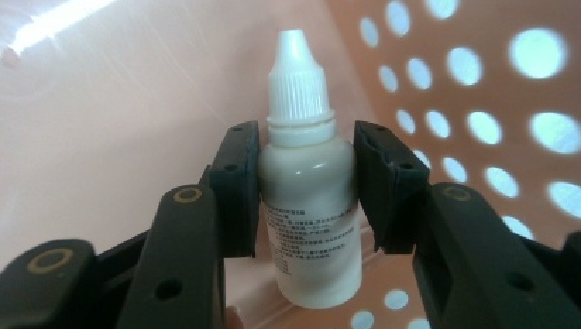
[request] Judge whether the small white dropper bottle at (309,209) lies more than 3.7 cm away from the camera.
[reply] Yes.
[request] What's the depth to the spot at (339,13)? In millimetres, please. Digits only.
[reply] 99
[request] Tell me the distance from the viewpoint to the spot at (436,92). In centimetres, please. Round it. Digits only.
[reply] 8
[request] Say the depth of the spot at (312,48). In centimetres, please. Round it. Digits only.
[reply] 11
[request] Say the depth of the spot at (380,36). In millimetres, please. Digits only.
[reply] 86
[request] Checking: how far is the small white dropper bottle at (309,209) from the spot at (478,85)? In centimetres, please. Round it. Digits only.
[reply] 5
